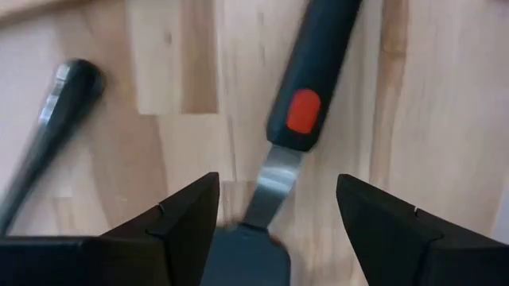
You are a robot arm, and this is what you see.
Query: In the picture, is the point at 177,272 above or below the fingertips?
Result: below
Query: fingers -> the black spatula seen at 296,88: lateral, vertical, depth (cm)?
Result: right 1.2, then up 3.6, then forward 4.8
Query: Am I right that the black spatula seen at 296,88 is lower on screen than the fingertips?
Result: no
